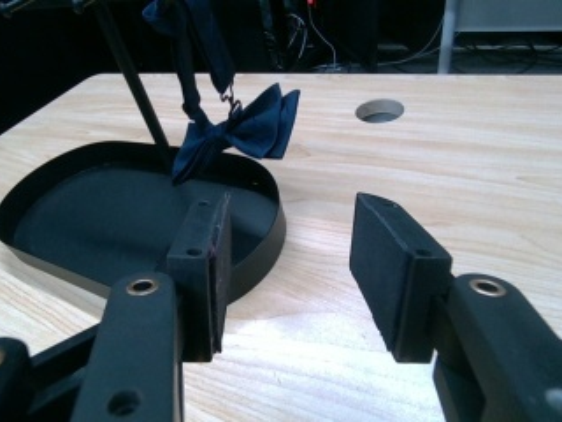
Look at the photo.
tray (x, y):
(65, 218)
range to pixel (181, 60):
23.9cm
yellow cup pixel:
no yellow cup in this image
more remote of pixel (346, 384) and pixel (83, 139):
pixel (83, 139)
